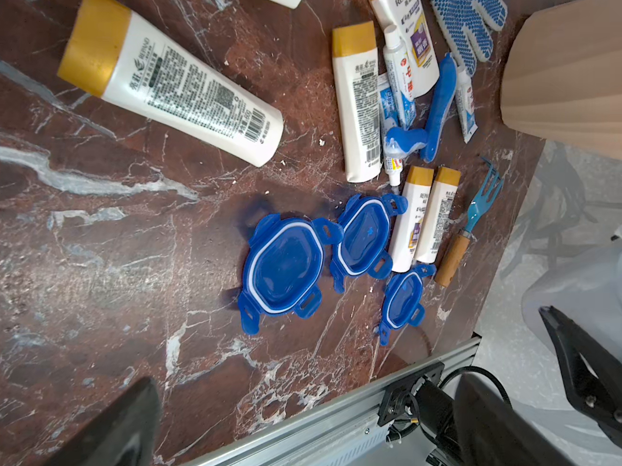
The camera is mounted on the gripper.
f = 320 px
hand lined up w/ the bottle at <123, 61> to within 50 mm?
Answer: No.
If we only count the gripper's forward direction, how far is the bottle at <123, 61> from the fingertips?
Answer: Approximately 103 mm.
